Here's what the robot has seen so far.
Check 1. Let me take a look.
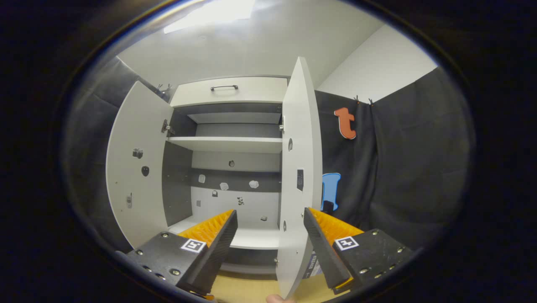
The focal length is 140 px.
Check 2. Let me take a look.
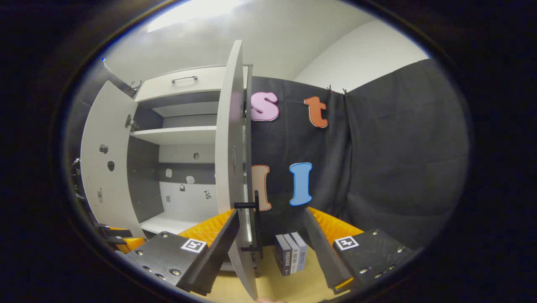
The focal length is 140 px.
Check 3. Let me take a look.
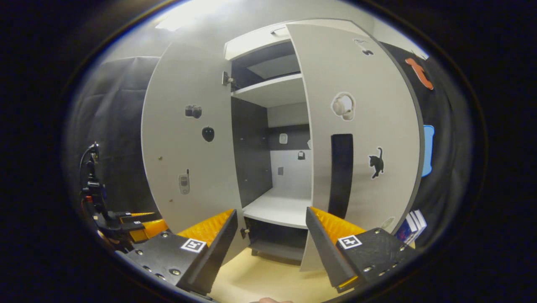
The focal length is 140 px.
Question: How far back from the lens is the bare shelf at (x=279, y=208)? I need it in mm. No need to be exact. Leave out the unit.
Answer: 440

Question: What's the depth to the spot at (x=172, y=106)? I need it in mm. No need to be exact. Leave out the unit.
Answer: 211

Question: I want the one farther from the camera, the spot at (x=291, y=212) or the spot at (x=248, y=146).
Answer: spot at (x=248, y=146)

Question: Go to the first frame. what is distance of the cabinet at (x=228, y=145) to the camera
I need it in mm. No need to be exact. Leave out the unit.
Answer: 517

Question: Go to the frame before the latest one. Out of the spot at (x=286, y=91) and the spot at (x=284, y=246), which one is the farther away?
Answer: spot at (x=286, y=91)

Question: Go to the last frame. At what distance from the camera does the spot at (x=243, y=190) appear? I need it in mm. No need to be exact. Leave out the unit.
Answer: 439

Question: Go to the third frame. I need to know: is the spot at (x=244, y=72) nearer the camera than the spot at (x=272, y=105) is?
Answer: yes

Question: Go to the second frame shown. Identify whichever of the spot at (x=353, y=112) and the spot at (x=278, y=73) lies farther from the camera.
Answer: spot at (x=278, y=73)

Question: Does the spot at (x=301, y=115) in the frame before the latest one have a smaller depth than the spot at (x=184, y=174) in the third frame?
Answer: no

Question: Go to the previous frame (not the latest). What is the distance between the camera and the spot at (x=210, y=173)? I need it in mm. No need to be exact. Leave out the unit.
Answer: 639

